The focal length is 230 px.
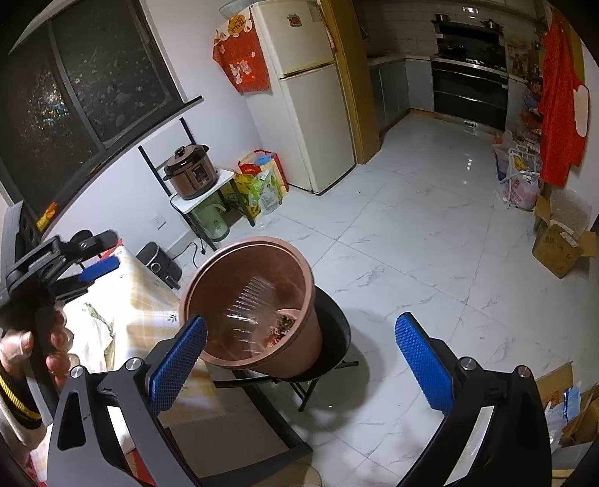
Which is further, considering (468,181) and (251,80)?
(468,181)

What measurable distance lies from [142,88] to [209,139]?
2.221 feet

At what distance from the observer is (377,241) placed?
125.1cm

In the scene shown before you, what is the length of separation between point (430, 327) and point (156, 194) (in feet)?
5.851

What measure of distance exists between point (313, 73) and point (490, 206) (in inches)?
55.76

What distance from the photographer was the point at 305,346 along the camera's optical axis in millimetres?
393

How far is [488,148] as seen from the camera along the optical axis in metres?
1.587

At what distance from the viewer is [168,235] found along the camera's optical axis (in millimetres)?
1560

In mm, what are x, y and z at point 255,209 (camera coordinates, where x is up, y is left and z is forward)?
(241, 311, 1635)

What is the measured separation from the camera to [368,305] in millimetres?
1025

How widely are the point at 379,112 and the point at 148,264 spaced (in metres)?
2.294

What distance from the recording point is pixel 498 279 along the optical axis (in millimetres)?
869

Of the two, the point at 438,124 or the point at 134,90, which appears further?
the point at 438,124

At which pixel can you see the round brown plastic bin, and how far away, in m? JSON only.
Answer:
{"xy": [259, 261], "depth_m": 0.481}

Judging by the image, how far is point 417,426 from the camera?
0.605 m

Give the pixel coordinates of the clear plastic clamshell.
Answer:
(249, 318)

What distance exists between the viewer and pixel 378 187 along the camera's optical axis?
155.6cm

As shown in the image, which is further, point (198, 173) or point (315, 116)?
point (315, 116)

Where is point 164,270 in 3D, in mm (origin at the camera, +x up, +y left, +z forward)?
(-175, 896, 1358)
